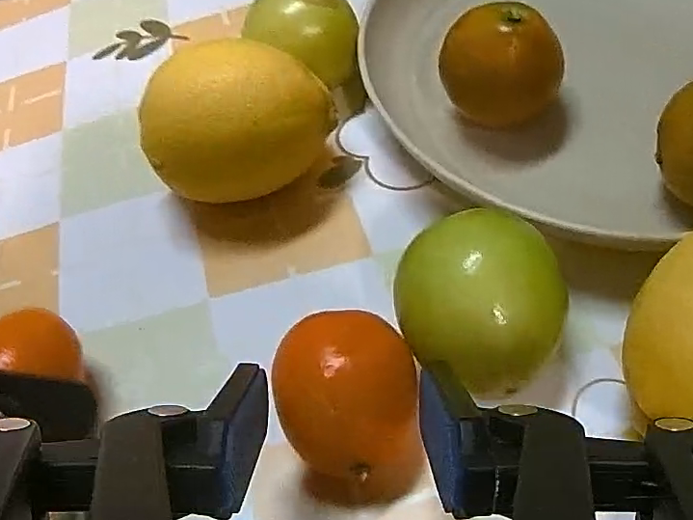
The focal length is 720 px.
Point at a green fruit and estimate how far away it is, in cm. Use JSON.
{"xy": [480, 291], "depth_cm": 17.7}
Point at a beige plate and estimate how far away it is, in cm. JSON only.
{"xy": [652, 4], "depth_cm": 28.6}
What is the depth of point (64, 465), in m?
0.09
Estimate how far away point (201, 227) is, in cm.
25.6
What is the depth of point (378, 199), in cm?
25.1
